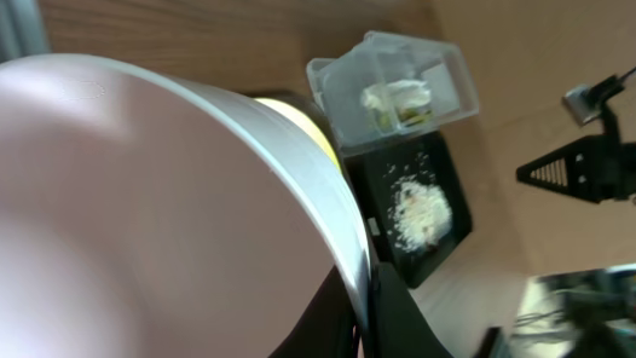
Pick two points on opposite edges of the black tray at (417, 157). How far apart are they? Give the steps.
Actual span: about 19.9 cm
Edge pixels: (391, 145), (436, 268)
Span in pixels = sqrt((436 - 391)^2 + (268 - 145)^2) = 131 px
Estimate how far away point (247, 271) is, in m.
0.114
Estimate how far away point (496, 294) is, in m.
0.788
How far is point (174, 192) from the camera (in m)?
0.106
